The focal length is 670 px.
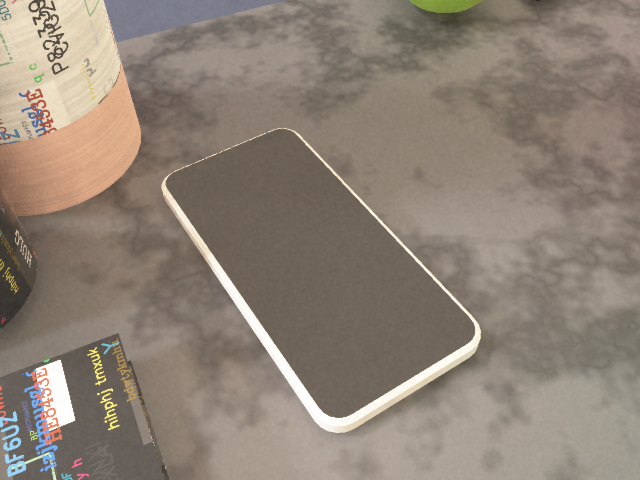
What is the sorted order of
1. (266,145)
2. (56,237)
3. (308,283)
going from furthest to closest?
(266,145), (56,237), (308,283)

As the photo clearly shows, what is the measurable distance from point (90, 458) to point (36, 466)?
0.62 inches

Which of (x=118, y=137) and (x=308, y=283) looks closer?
(x=308, y=283)

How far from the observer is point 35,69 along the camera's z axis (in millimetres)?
246

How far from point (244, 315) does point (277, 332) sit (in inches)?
0.70

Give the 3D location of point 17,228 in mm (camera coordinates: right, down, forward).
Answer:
(-112, -4, 250)

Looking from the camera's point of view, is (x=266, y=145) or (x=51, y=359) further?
(x=266, y=145)

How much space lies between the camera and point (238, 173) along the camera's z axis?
0.294m

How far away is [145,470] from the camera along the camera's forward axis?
19.7 centimetres

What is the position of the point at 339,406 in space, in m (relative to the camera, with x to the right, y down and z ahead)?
(0.006, 0.054, 0.221)

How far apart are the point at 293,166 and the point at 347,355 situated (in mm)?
98

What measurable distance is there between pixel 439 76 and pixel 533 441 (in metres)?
0.199

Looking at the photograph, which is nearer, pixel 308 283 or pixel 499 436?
pixel 499 436

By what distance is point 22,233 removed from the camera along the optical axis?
25.6cm

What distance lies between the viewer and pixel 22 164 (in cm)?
27.1

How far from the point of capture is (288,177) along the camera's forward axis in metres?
0.292

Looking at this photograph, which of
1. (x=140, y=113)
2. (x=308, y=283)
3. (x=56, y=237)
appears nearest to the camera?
(x=308, y=283)

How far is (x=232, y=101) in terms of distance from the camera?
0.340 meters

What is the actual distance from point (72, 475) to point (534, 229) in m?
0.195

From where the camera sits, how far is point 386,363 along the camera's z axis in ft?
0.757

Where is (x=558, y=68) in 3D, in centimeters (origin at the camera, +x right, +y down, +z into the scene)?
(12.4, -8.9, 35.2)

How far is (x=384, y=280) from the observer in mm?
254

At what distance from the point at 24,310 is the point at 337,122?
16.3 centimetres
